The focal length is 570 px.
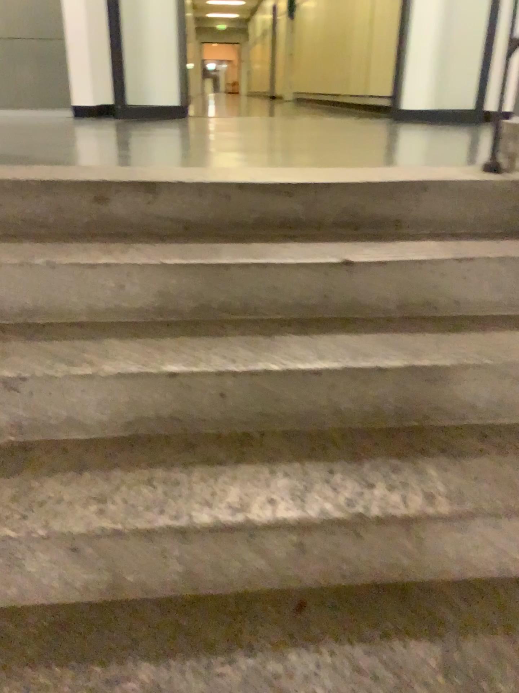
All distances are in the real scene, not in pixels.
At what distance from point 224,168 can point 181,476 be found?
1130 millimetres

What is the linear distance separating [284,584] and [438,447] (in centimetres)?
45

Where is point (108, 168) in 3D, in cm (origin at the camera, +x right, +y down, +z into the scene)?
(-48, -55, 182)

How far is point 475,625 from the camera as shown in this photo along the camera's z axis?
1.02 meters

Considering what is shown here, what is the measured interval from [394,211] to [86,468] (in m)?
1.16

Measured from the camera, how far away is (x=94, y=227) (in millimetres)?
1650

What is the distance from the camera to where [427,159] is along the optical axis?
7.93ft

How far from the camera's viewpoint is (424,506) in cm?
108

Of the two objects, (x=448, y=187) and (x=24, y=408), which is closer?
(x=24, y=408)

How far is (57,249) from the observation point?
148 centimetres

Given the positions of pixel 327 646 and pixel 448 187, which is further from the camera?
pixel 448 187

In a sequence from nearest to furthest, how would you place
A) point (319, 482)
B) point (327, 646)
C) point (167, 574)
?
1. point (327, 646)
2. point (167, 574)
3. point (319, 482)

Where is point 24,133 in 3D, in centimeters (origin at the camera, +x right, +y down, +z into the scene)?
(-111, -97, 269)

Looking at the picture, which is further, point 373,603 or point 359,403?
point 359,403

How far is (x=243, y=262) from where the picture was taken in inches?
57.5

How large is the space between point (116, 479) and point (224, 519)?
246 mm

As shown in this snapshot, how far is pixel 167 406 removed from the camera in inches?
49.5

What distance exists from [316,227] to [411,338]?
0.50 meters

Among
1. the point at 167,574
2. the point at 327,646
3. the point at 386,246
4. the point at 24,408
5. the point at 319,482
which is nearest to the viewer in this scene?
the point at 327,646

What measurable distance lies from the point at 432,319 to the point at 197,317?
2.06ft

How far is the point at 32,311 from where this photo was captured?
4.79 feet

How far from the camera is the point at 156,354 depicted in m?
1.28

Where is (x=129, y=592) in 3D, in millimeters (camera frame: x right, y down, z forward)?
(-239, 470, 1053)
